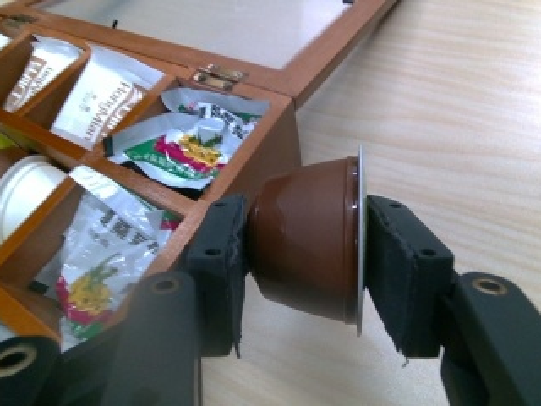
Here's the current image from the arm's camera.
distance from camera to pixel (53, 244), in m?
About 0.158 meters from the camera.
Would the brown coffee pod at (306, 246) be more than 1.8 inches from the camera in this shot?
yes
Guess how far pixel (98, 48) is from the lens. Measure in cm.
Looks like 19.5 centimeters.
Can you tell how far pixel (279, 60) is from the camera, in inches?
It's about 9.9 inches away.
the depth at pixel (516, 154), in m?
Estimated at 0.188 meters.
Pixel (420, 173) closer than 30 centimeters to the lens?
yes
